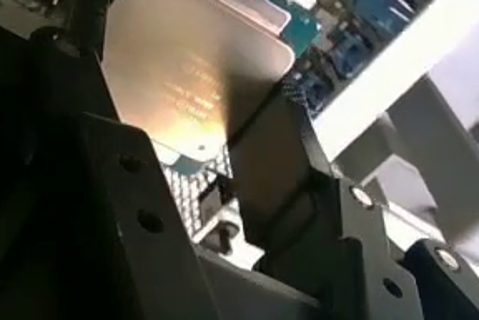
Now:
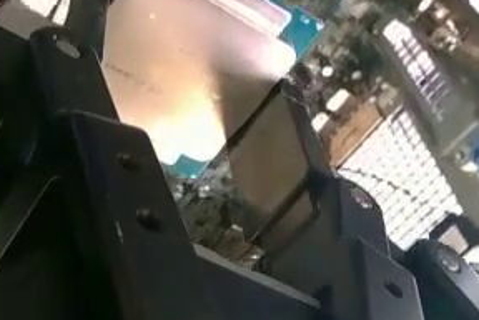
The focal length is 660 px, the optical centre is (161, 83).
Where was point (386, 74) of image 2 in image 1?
hidden
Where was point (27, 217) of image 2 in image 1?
on the gripper
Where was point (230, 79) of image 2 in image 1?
moved
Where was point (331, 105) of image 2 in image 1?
hidden
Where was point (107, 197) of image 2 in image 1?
on the gripper
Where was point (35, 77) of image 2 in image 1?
on the gripper
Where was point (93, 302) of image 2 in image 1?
on the gripper
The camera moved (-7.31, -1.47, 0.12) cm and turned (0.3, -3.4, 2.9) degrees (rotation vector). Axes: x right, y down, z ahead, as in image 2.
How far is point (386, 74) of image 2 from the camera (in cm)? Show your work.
Match in image 1: hidden, so can't triangulate
Depth by eye ≈ 34.4 cm
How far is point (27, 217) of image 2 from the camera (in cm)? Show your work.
Match in image 1: it moves with the camera, so can't triangulate
Depth by eye ≈ 9.1 cm
